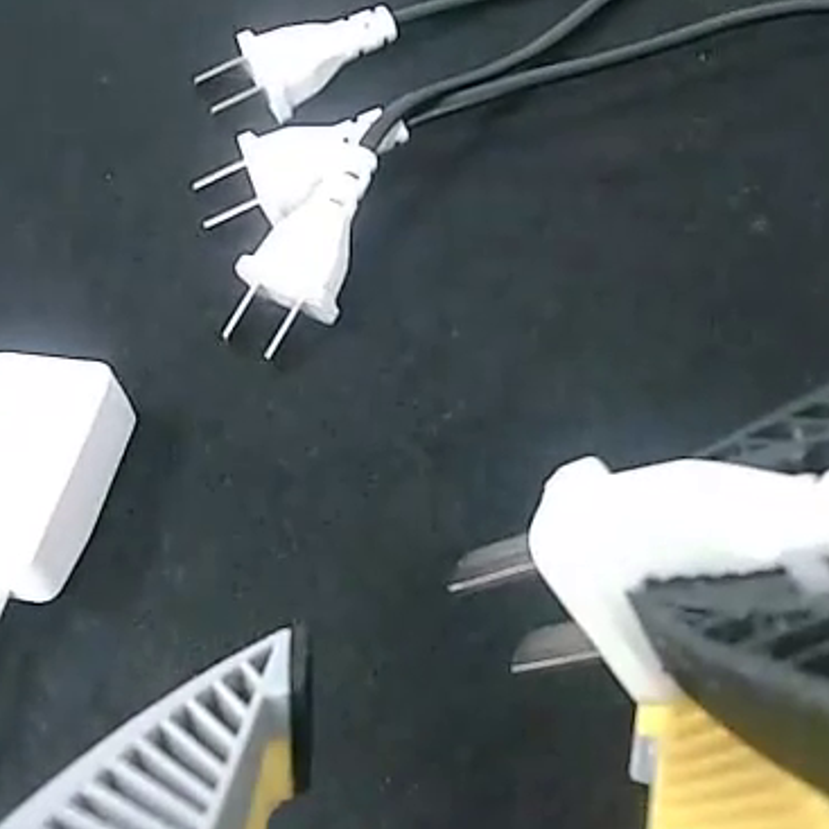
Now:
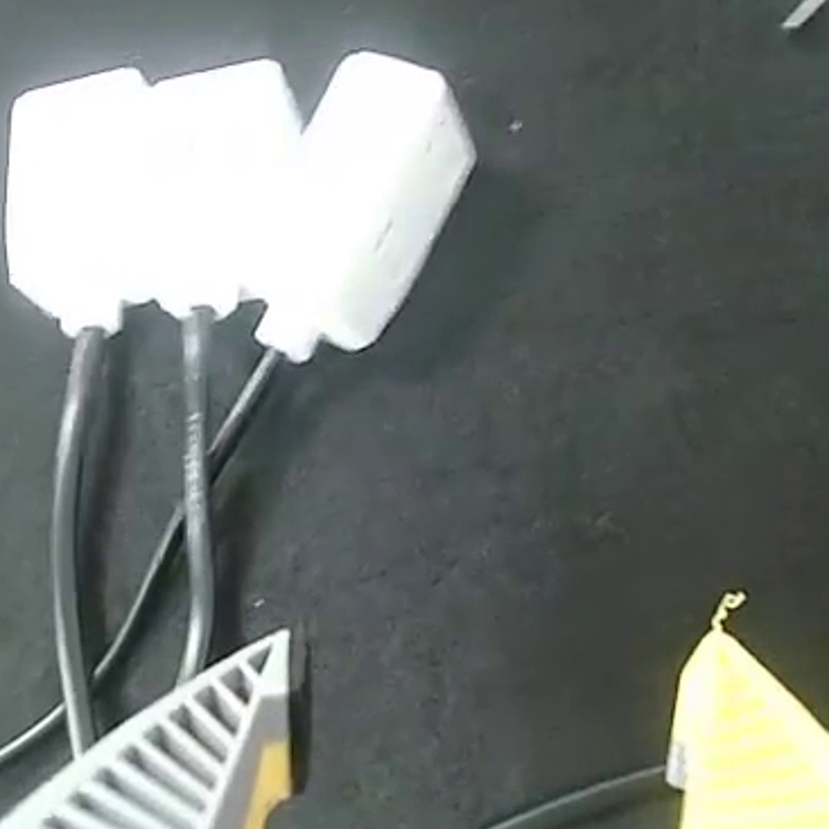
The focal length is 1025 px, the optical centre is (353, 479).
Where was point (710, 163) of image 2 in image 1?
[181, 462]
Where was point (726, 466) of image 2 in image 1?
hidden
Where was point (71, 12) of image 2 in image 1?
out of view
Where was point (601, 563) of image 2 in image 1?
out of view
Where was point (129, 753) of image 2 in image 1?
on the gripper
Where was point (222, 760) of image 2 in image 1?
on the gripper
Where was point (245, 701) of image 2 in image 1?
on the gripper
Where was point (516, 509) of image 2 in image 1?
out of view
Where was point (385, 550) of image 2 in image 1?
out of view
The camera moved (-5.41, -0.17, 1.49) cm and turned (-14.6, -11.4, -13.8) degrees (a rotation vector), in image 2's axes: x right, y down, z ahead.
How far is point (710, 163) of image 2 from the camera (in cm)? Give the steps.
Match in image 1: (181, 462)
Lens distortion: small
With the camera's turn undone = (181, 462) rotated by (14.6, 11.4, 13.8) degrees = (424, 180)
Parallax in x = 424 - 710 = -286 px
Pixels from centre = 424 - 353 = 71 px
Depth = (focal length * move right - pixels from centre * move ahead) / parallax = (1025 * (-5.41) - 71 * 1.49) / (-286) = (-5545.25 - 105.79) / (-286) = -5651.04 / (-286) = 19.8 cm
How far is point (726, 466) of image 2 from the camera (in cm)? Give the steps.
Match in image 1: hidden, so can't triangulate
Estimated depth ~ 18.2 cm
